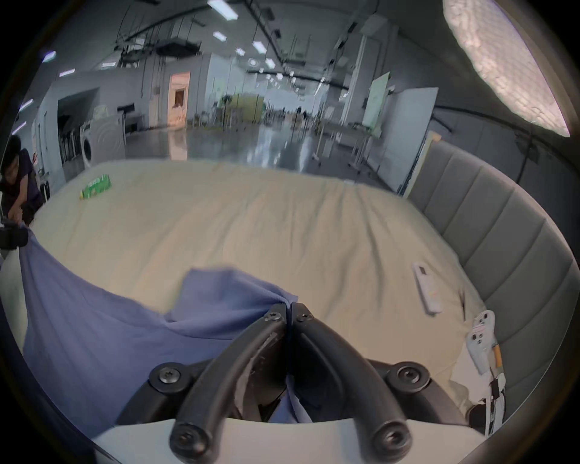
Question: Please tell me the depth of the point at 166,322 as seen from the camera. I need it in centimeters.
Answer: 16.5 centimeters

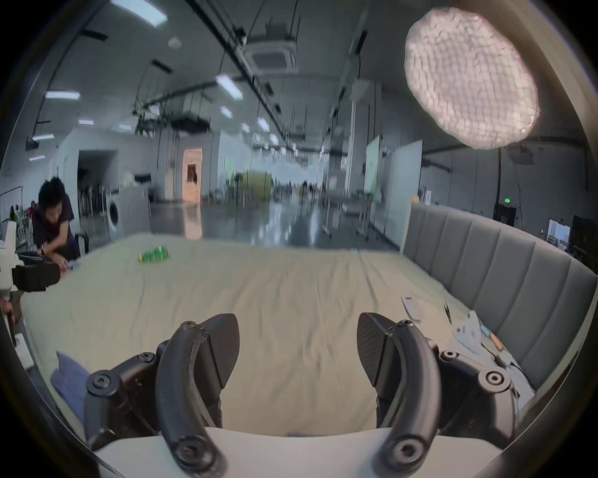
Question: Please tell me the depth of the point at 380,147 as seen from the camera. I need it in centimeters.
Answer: 324.5 centimeters

